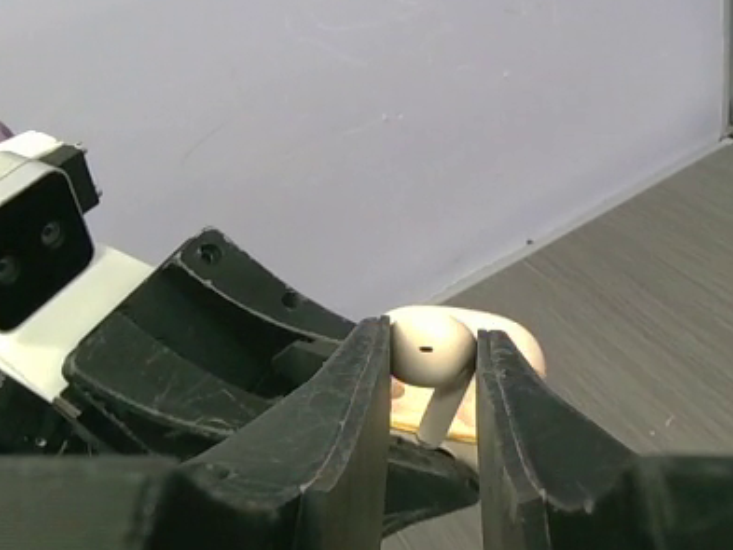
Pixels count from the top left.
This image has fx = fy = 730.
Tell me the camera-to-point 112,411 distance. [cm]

22.2 centimeters.

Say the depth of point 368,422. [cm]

11.0 centimeters.

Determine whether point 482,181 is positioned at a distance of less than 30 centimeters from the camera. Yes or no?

No.

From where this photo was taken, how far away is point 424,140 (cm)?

70.5 centimeters.

